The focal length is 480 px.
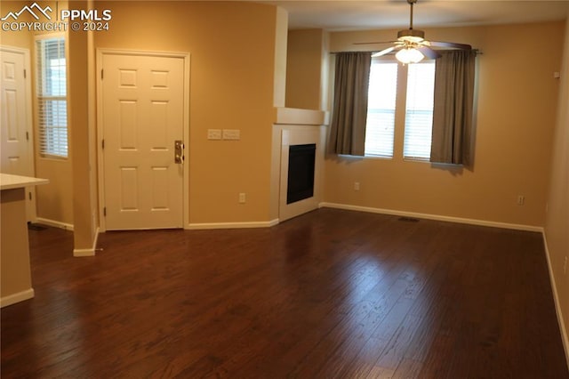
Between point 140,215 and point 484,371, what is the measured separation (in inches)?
164

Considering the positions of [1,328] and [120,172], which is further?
[120,172]

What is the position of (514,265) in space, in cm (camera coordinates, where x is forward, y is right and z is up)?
(478, 231, -76)

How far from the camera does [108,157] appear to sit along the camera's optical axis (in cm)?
546

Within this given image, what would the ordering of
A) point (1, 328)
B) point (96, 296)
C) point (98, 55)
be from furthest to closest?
point (98, 55) > point (96, 296) > point (1, 328)

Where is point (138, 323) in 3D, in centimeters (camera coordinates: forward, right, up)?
(319, -98, -90)

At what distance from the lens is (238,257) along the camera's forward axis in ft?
15.5

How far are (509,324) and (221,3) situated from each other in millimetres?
4469

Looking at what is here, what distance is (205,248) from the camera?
16.4 feet

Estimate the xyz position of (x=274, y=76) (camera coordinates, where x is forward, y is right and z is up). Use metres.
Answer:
(5.85, -0.13, 1.40)

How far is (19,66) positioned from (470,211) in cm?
608

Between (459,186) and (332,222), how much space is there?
190cm

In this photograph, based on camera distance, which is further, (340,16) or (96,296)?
(340,16)

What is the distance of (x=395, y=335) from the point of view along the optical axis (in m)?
3.12

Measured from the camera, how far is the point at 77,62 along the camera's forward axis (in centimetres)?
432

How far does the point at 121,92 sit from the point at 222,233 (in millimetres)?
1986

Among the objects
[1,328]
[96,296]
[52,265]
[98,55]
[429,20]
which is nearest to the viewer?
[1,328]

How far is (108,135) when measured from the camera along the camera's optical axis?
542cm

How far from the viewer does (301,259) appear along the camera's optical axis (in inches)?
187

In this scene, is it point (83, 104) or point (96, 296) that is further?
point (83, 104)

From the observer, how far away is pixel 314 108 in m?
7.12

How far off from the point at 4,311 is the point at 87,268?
3.23 ft

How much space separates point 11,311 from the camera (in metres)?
3.30
